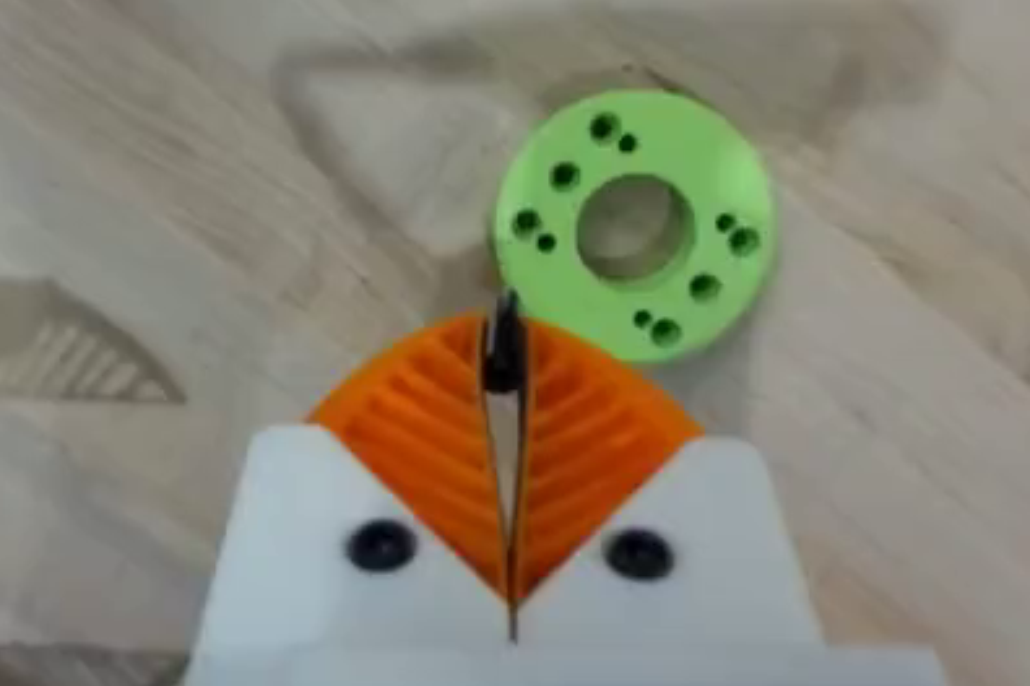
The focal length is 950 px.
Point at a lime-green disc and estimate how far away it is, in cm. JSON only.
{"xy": [622, 136], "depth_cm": 29.3}
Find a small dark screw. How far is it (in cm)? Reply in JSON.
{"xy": [635, 552], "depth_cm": 13.8}
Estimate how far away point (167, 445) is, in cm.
33.9
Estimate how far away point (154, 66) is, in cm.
30.8
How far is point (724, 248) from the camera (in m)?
0.300
